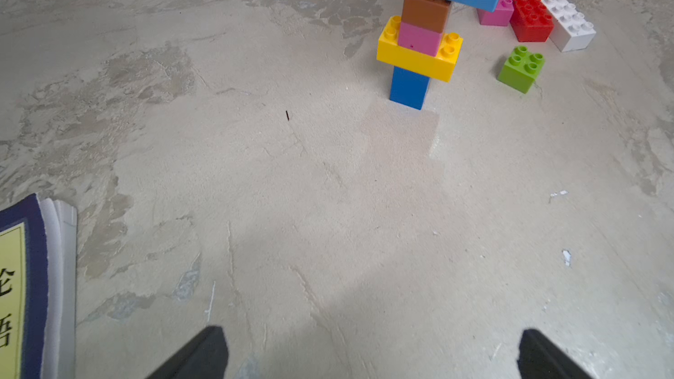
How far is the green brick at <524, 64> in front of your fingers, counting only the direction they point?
9.5 inches
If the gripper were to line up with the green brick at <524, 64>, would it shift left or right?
Right
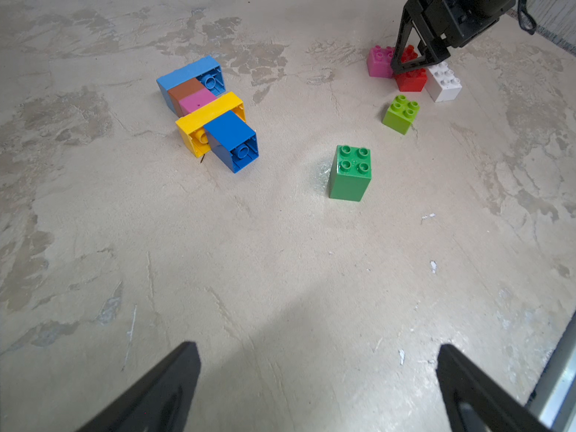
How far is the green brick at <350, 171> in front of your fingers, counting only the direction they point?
5.8 inches
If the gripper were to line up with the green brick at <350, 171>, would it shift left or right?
Right
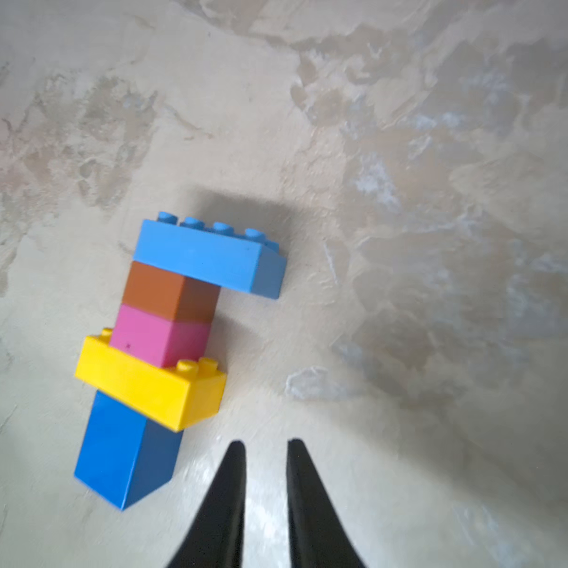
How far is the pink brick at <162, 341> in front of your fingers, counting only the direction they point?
2.0 inches
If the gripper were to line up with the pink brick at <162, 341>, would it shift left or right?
Left
